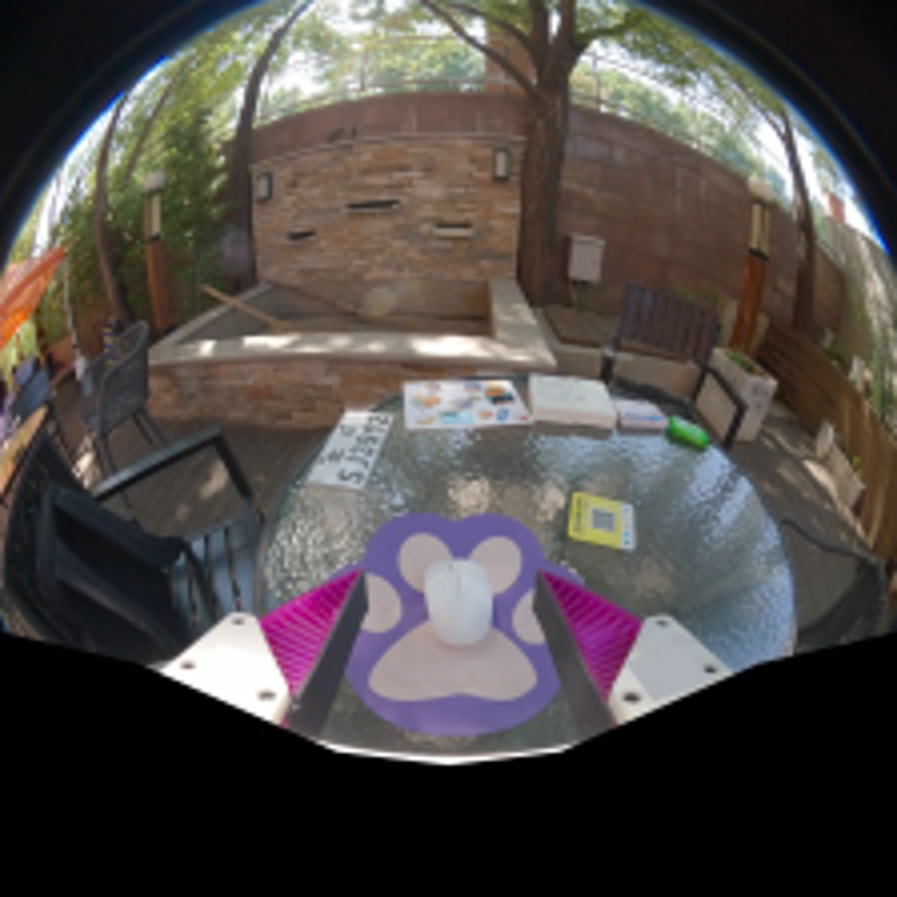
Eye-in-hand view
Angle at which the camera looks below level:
38°
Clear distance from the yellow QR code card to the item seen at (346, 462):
27.1 cm
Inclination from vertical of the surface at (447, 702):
90°
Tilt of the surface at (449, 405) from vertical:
89°
